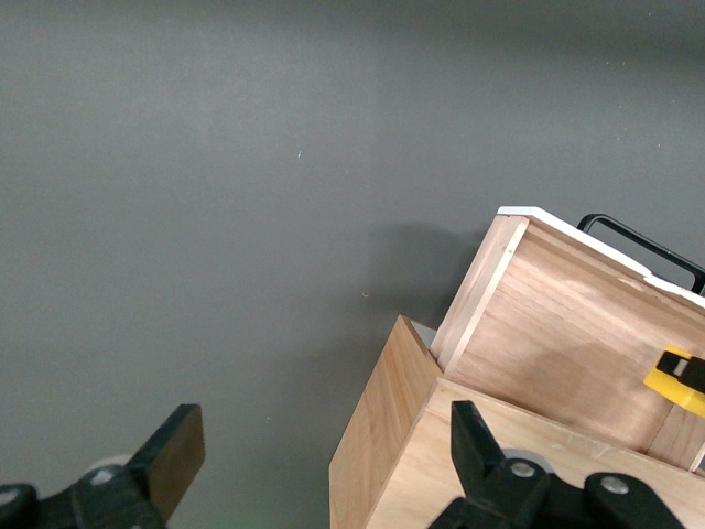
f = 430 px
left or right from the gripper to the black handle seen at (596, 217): right
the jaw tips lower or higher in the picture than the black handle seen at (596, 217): lower
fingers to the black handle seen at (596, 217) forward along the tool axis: 27.9 centimeters
